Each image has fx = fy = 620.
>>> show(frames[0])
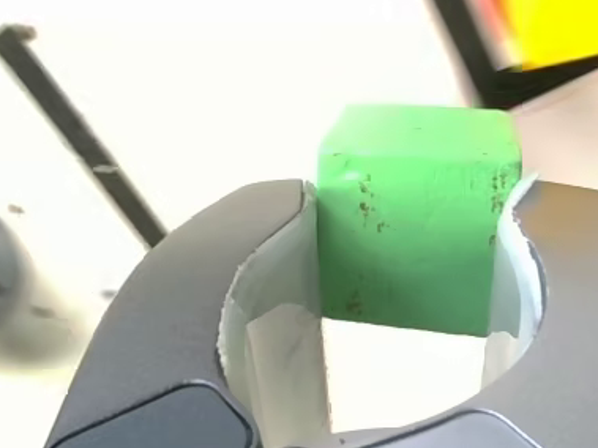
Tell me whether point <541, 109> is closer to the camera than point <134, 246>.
Yes.

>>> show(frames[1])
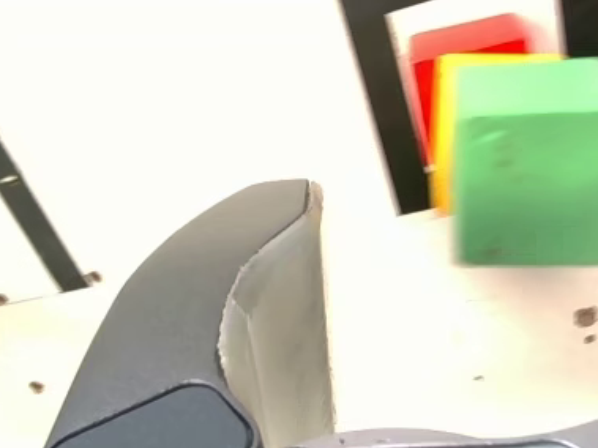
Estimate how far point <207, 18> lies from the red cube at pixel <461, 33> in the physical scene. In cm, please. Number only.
10.1

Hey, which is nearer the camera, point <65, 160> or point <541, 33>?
point <541, 33>

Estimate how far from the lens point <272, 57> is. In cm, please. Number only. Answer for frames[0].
28.4

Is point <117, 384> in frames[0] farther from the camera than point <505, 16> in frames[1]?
No.

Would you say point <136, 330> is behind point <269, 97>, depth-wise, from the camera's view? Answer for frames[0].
No.

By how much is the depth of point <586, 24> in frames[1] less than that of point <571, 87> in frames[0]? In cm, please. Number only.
3.6

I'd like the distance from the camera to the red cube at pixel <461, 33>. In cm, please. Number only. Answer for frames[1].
22.7

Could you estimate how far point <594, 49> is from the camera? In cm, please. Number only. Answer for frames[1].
23.5

